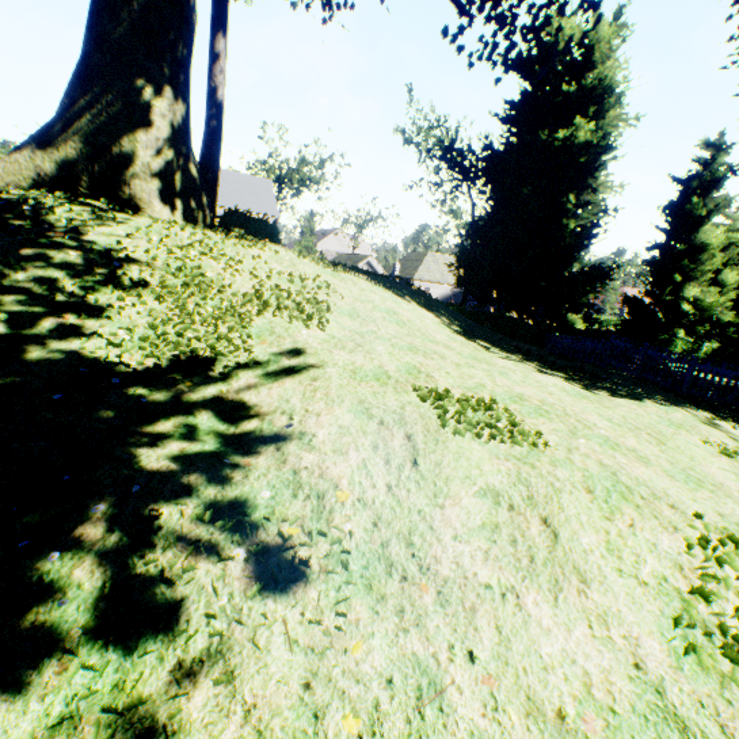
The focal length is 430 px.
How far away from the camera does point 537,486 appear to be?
3810 millimetres

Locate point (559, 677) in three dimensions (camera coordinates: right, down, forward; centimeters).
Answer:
(118, 191, 263)

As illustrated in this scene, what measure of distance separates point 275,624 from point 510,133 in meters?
40.4

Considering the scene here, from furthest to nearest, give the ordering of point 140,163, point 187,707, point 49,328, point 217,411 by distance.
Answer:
point 140,163 → point 49,328 → point 217,411 → point 187,707

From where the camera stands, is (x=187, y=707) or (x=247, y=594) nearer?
(x=187, y=707)

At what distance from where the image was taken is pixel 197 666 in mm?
2397

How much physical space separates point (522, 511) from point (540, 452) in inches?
41.6

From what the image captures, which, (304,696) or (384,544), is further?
(384,544)

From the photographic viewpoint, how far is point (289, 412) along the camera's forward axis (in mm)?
4519

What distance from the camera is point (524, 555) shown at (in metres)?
3.23

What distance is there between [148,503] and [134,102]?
9397 mm

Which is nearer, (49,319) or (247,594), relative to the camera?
(247,594)

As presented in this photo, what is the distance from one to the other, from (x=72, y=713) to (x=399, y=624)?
5.84 feet

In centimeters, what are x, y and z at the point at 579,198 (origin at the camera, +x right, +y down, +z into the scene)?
(1636, -1323, 3395)

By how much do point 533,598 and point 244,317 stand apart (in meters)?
5.24

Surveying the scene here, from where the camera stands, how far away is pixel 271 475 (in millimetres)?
3671

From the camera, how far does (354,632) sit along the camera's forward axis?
266 cm

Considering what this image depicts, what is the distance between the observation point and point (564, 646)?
2.79m

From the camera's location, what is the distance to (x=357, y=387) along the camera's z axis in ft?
16.7

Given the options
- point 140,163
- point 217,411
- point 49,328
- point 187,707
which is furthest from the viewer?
point 140,163

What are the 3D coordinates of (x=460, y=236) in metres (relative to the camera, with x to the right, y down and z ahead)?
(8.02, -11.66, 38.57)

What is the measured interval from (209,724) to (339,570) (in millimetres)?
1122

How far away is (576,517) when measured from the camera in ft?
12.1
